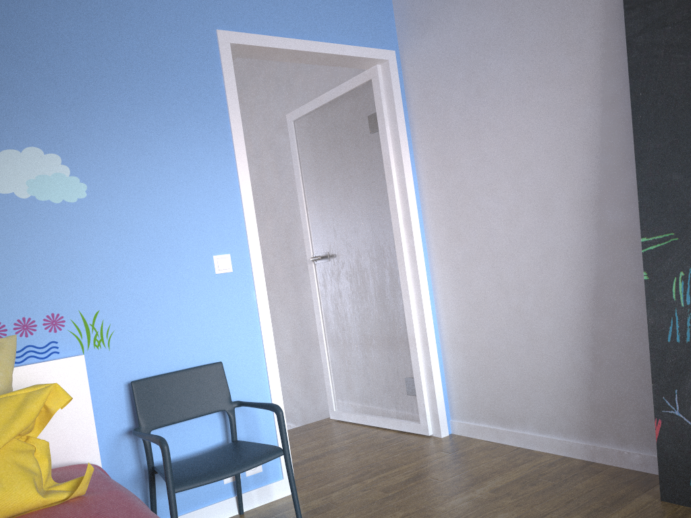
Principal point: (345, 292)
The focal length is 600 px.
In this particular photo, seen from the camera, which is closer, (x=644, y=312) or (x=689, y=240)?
(x=689, y=240)

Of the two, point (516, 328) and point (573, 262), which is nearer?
point (573, 262)

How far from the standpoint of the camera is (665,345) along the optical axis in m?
2.11

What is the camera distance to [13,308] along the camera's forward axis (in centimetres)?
217

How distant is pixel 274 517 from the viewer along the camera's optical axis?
2.50 metres

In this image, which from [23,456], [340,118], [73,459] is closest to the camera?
[23,456]

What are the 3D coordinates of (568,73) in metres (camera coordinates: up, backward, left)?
(0.90, -2.46, -0.92)

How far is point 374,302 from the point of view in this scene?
3.55m

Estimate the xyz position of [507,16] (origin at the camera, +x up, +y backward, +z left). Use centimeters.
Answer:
(123, -267, -72)

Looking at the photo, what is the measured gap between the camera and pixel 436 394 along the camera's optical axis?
3272mm

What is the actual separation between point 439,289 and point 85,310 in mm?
1799

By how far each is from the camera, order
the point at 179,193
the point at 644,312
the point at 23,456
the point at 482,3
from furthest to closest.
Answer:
the point at 482,3 > the point at 179,193 > the point at 644,312 > the point at 23,456

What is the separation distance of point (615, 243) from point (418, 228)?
1.12 m

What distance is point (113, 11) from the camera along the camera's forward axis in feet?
7.96

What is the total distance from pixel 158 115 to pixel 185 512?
5.45 feet

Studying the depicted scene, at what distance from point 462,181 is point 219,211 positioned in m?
1.23

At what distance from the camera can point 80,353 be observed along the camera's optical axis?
2.29 m

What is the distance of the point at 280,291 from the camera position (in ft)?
15.7

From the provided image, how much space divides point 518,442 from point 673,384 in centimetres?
99

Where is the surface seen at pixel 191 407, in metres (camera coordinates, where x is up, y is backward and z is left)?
(-0.47, -2.44, 0.63)

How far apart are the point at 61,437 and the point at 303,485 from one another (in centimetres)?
114

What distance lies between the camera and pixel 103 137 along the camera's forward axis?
7.80 feet

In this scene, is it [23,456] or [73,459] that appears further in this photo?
[73,459]
